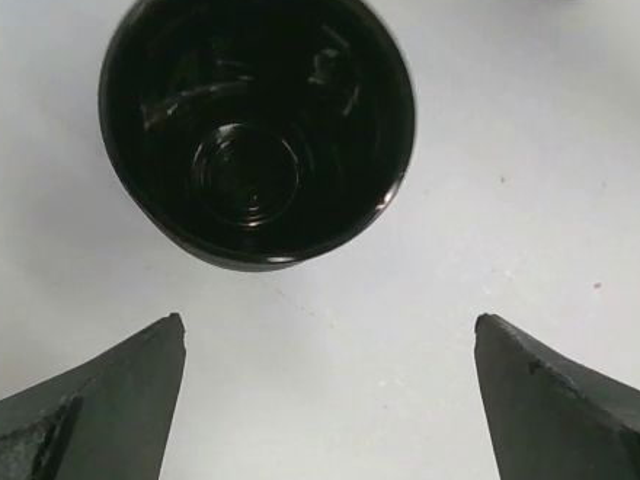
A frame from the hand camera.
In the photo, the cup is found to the left of the gripper.
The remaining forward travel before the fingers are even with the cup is 121 mm.
